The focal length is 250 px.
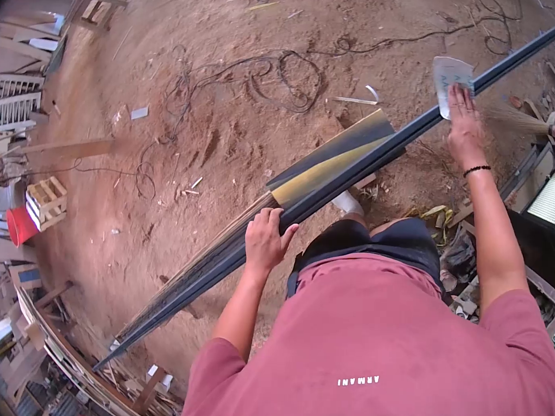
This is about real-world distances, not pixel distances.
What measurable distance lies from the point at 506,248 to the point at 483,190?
4.97 inches

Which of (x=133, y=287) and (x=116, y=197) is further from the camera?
(x=133, y=287)

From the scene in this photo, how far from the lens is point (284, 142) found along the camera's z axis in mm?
1333

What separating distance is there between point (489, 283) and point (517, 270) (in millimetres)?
59

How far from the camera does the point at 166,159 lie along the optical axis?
4.846ft

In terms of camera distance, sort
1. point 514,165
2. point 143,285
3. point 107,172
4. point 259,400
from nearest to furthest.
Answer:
point 259,400 < point 514,165 < point 107,172 < point 143,285

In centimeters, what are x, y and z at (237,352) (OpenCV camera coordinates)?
(-8.2, 25.8, 38.9)

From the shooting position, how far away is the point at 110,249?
1.859 meters

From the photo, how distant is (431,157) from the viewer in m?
1.177

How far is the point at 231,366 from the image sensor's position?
13.55 inches

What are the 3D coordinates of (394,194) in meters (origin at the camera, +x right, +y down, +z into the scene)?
(0.654, -0.077, 1.285)

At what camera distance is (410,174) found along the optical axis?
1.228 m

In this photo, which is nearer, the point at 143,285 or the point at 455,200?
the point at 455,200

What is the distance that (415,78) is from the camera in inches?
42.34

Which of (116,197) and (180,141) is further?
(116,197)

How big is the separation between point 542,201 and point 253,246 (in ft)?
4.316

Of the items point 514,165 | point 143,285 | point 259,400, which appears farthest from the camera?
point 143,285

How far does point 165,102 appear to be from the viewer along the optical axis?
136.0cm

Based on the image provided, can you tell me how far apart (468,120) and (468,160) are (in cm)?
9.2

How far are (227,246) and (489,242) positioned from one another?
66.8 centimetres

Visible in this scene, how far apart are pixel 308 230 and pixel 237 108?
32.13 inches

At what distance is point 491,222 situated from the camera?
0.327 meters

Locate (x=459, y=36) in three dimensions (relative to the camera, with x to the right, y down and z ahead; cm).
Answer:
(99.9, -103.7, 88.0)
